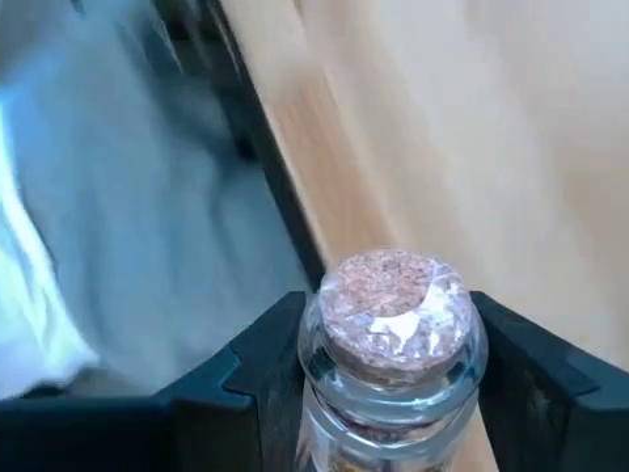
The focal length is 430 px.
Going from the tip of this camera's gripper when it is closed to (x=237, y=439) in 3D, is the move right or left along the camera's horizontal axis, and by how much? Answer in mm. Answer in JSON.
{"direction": "left", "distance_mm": 29}

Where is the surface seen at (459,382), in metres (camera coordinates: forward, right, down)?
(0.074, 0.026, 0.026)

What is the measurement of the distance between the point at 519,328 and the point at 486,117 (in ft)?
0.446

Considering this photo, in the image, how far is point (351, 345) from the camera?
7.0cm

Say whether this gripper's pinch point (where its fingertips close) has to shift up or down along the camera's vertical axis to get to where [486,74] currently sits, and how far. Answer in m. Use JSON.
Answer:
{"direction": "up", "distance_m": 0.092}

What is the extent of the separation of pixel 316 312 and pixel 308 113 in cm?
19.6

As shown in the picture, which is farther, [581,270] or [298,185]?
[298,185]

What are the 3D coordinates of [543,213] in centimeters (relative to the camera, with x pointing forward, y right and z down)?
(18.2, 10.1, -1.0)

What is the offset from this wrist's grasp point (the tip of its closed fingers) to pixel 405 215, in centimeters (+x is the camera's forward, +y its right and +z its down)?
(11.8, 3.0, -3.0)

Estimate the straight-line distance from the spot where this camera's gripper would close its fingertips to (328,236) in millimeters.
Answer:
157

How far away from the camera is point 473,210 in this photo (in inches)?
7.93

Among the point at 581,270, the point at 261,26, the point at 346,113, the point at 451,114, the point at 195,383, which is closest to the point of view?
the point at 195,383

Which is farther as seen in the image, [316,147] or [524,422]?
[316,147]

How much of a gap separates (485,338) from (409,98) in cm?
16.0

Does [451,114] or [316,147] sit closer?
[451,114]

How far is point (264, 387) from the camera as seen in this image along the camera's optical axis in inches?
2.56

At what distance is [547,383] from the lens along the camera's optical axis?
0.063 m

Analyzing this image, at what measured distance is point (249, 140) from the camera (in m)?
0.290

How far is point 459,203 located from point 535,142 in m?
0.044

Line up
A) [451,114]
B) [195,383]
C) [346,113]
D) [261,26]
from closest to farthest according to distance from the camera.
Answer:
1. [195,383]
2. [451,114]
3. [346,113]
4. [261,26]

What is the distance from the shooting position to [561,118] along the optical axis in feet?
0.559

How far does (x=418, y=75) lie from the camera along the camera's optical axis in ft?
0.678

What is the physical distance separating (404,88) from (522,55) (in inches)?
2.25

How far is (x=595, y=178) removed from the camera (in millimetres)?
166

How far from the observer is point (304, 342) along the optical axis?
0.269 ft

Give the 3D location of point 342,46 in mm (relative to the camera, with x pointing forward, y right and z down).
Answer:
(232, 16, -103)

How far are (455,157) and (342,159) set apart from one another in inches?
2.67
